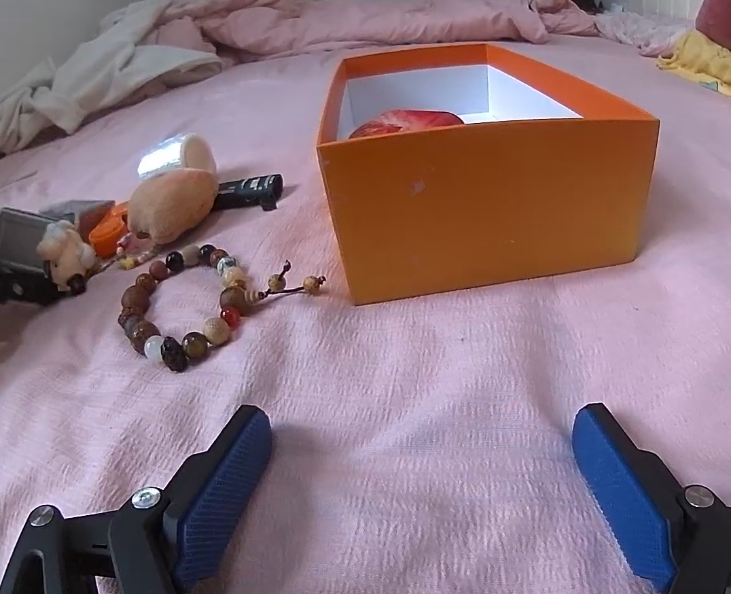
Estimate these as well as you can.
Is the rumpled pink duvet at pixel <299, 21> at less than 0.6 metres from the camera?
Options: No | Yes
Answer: No
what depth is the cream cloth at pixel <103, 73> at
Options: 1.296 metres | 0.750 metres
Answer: 0.750 metres
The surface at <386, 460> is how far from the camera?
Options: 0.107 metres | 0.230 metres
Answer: 0.107 metres
